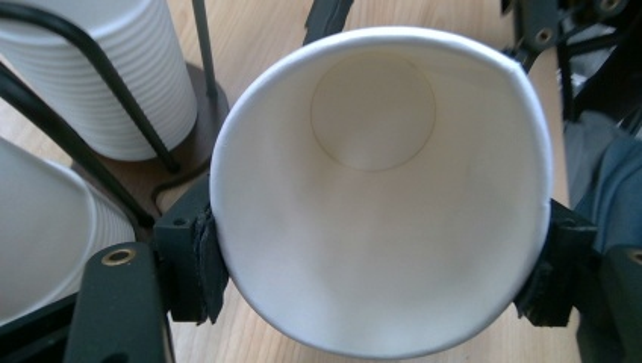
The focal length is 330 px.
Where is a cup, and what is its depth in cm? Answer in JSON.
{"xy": [379, 188], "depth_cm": 13.7}
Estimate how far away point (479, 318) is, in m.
0.076
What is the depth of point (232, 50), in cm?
27.5
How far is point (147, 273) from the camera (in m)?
0.063
